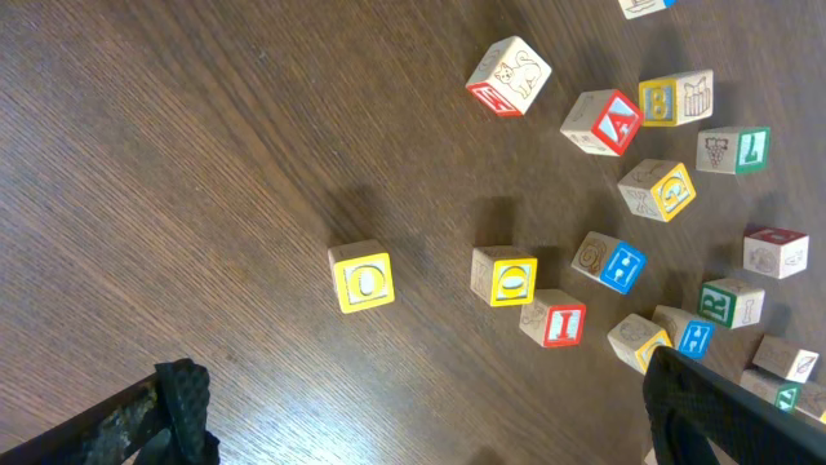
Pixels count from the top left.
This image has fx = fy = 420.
end-effector offset to the wooden cube at [511, 72] (cm; positive means right and up and forward): (5, 5, 17)
